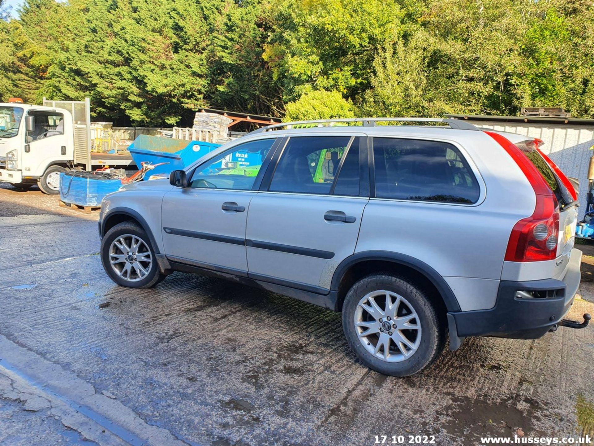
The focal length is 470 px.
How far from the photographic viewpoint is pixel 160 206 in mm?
4766

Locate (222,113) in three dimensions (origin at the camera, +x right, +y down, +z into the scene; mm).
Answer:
(-3918, -5735, 24688)

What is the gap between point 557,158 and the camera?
348 inches

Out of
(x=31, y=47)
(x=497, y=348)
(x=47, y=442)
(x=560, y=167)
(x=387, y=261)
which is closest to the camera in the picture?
(x=47, y=442)

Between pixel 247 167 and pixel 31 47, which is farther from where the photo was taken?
pixel 31 47

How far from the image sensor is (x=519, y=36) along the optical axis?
13.4 meters

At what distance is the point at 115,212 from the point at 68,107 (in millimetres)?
10135

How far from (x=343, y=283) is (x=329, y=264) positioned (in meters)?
0.21

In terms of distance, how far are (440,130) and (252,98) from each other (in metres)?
25.6

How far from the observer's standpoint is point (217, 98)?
29406 mm

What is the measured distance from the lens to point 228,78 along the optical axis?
93.9 feet

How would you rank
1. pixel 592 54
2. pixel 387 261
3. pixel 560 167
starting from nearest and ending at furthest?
1. pixel 387 261
2. pixel 560 167
3. pixel 592 54

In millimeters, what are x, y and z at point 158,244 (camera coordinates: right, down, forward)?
(-1416, 220, 4816)

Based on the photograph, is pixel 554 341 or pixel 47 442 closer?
pixel 47 442

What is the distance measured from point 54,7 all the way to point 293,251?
60913 mm

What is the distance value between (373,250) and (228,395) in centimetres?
141

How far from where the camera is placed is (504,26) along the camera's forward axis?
13.4 metres

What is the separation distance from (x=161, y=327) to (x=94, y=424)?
4.73ft

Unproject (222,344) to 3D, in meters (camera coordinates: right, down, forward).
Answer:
(-0.62, 1.01, 3.93)

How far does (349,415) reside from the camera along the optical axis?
299 cm

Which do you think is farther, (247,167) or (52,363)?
(247,167)

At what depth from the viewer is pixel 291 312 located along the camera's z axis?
15.6 ft

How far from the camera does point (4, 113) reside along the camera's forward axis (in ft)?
39.0
